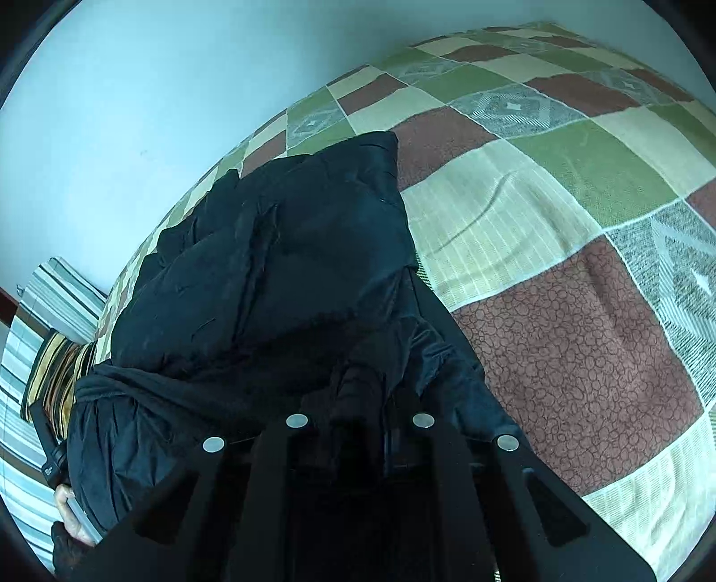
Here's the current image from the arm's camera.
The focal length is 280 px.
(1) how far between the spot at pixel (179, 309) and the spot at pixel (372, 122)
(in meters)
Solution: 0.280 meters
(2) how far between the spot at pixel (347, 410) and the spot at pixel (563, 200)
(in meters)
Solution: 0.156 meters
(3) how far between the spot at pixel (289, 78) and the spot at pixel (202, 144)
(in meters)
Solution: 0.273 meters
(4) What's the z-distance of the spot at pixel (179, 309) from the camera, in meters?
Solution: 0.205 meters
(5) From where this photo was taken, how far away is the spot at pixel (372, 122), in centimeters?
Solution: 26.8 centimeters
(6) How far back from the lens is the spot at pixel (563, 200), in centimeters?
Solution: 12.1 centimeters
